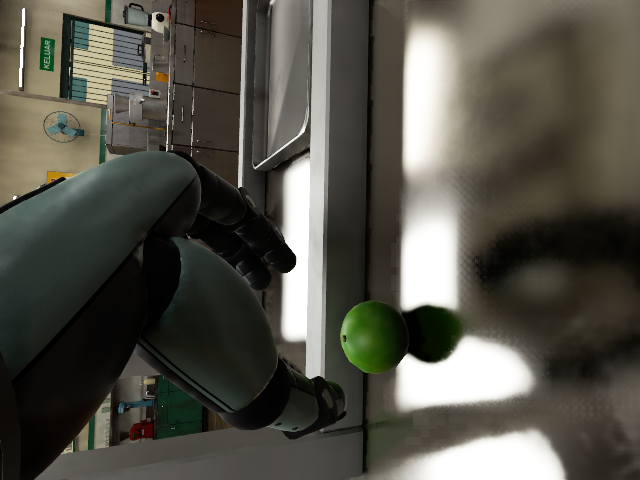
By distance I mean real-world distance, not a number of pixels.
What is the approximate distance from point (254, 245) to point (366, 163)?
111mm

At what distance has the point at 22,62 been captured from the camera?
5.78 meters

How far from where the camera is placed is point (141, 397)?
632.8 cm

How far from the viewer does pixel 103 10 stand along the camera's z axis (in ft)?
20.53

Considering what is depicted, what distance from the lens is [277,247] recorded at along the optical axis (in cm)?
19.6

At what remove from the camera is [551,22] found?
0.14m

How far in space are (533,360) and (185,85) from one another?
139.29 inches

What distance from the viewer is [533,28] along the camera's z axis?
150mm

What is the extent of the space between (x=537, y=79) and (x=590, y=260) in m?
0.07

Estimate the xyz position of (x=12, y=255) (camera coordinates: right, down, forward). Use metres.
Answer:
(-0.048, 0.002, 0.060)

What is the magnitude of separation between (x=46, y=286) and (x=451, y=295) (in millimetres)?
166

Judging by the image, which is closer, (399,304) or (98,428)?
(399,304)

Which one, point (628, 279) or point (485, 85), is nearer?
point (628, 279)

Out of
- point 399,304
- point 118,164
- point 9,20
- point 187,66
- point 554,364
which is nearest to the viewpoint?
point 118,164

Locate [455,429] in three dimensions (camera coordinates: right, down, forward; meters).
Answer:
(0.063, 0.088, 0.181)

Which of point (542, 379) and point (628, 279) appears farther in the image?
point (542, 379)

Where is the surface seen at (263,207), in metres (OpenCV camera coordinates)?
(-0.074, -0.043, 0.509)

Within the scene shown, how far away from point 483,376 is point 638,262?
77mm

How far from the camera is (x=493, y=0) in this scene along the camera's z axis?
168mm

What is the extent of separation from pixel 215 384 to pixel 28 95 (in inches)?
265.80

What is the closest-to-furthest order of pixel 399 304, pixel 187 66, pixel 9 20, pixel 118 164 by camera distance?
pixel 118 164, pixel 399 304, pixel 187 66, pixel 9 20

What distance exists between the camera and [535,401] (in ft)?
0.47

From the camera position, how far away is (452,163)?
0.19 m
